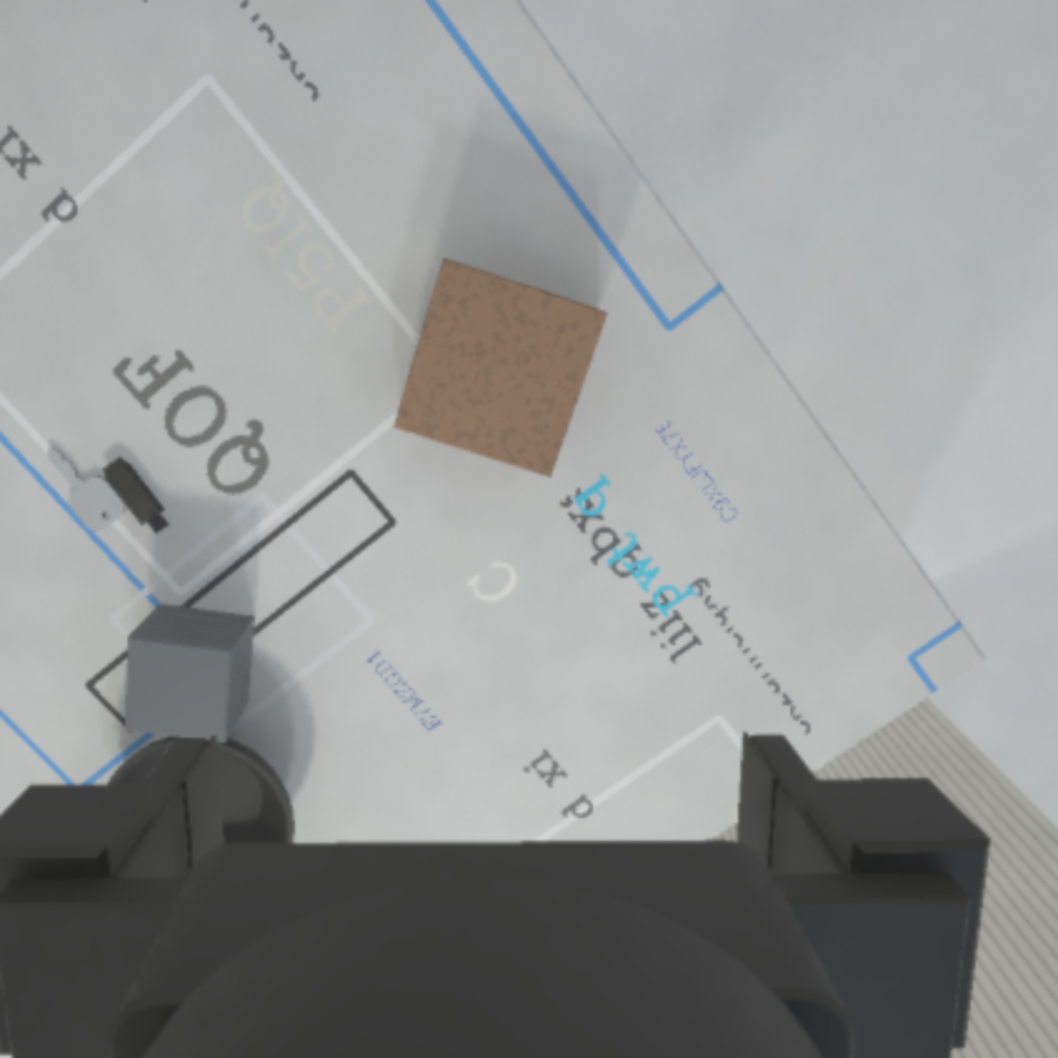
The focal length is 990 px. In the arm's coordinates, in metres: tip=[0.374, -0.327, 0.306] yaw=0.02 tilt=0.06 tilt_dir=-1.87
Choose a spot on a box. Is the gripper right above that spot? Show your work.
Box: pixel (498, 368)
Where the gripper would land: (489, 445)
Offset right in the picture ≈ 0.005 m
Offset up in the picture ≈ 0.040 m
Picture right, in the arm's axes = (cos(yaw), sin(yaw)) = (cos(0.02), sin(0.02)) = (1.000, 0.020)
Picture up, in the arm's axes = (-sin(yaw), cos(yaw)) = (-0.020, 1.000)
Move = offset right × picture right + offset up × picture up = 0.005 × (1.000, 0.020) + 0.040 × (-0.020, 1.000) = (0.004, 0.040) m
New position = tip + move = (0.374, -0.327) + (0.004, 0.040) = (0.378, -0.287) m
Distance to move = √(0.004² + 0.040²) = 0.040 m
Lined up (within 0.02 m)? 0.040 ≥ 0.02, so no
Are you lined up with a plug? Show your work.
Plug: pixel (136, 493)
Where the gripper would land: (489, 445)
Offset right in the picture ≈ -0.165 m
Offset up in the picture ≈ -0.022 m
Picture right, in the arm's axes = (cos(yaw), sin(yaw)) = (cos(0.02), sin(0.02)) = (1.000, 0.020)
Picture up, in the arm's axes = (-sin(yaw), cos(yaw)) = (-0.020, 1.000)
Move = offset right × picture right + offset up × picture up = -0.165 × (1.000, 0.020) + (-0.022) × (-0.020, 1.000) = (-0.165, -0.025) m
New position = tip + move = (0.374, -0.327) + (-0.165, -0.025) = (0.209, -0.352) m
Distance to move = √((-0.165)² + (-0.025)²) = 0.167 m
Lined up (within 0.02 m)? 0.167 ≥ 0.02, so no
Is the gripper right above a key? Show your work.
Key: pixel (88, 493)
Where the gripper would land: (489, 445)
Offset right in the picture ≈ -0.189 m
Offset up in the picture ≈ -0.022 m
Picture right, in the arm's axes = (cos(yaw), sin(yaw)) = (cos(0.02), sin(0.02)) = (1.000, 0.020)
Picture up, in the arm's axes = (-sin(yaw), cos(yaw)) = (-0.020, 1.000)
Move = offset right × picture right + offset up × picture up = -0.189 × (1.000, 0.020) + (-0.022) × (-0.020, 1.000) = (-0.189, -0.026) m
New position = tip + move = (0.374, -0.327) + (-0.189, -0.026) = (0.185, -0.353) m
Distance to move = √((-0.189)² + (-0.026)²) = 0.191 m
Lined up (within 0.02 m)? 0.191 ≥ 0.02, so no
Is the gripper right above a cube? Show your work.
Cube: pixel (188, 671)
Where the gripper would land: (489, 445)
Offset right in the picture ≈ -0.136 m
Offset up in the picture ≈ -0.094 m
Picture right, in the arm's axes = (cos(yaw), sin(yaw)) = (cos(0.02), sin(0.02)) = (1.000, 0.020)
Picture up, in the arm's axes = (-sin(yaw), cos(yaw)) = (-0.020, 1.000)
Move = offset right × picture right + offset up × picture up = -0.136 × (1.000, 0.020) + (-0.094) × (-0.020, 1.000) = (-0.134, -0.097) m
New position = tip + move = (0.374, -0.327) + (-0.134, -0.097) = (0.240, -0.424) m
Distance to move = √((-0.134)² + (-0.097)²) = 0.165 m
Lined up (within 0.02 m)? 0.165 ≥ 0.02, so no
